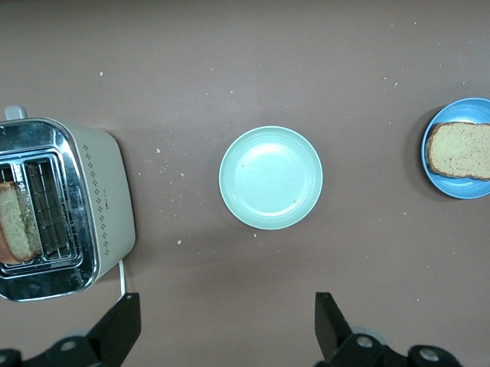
Give me the side offset to the toaster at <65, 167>, measured from the fingertips.
A. 233 millimeters to the right
B. 233 millimeters to the left
Answer: B
Test item: indicate whether the blue plate at <271, 175> is located left or right of the gripper.
A. left
B. right
Answer: B
How far forward must the end effector still travel before its fingertips come level with the toaster?
A. 235 millimeters
B. 134 millimeters
Answer: A
In the gripper frame, how far must I translate up or down so I'm aligned with the blue plate at <271, 175>?
A. 48 millimeters up
B. 48 millimeters down
Answer: A
would 300 millimeters of forward travel leave the gripper short of the blue plate at <271, 175>
A. No
B. Yes
Answer: B
In the wrist camera, up or down from the end effector centerline, how far is the toaster?
A. 67 millimeters down
B. 67 millimeters up
Answer: B
